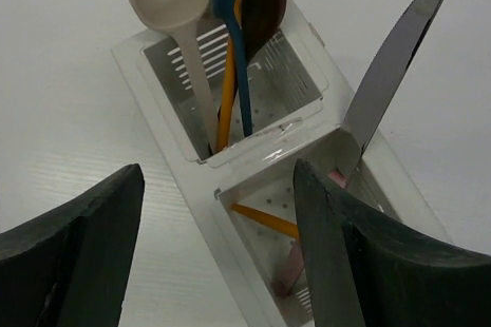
1. As the camera sees it, are both 'the gripper isn't right of the silver knife at <400, 63>' and 'the silver knife at <400, 63> isn't left of the gripper' true?
Yes.
2. To make the white caddy at <299, 78>'s bounding box enclose the silver knife at <400, 63> as well, do you extend it on the right or left side?
Right.
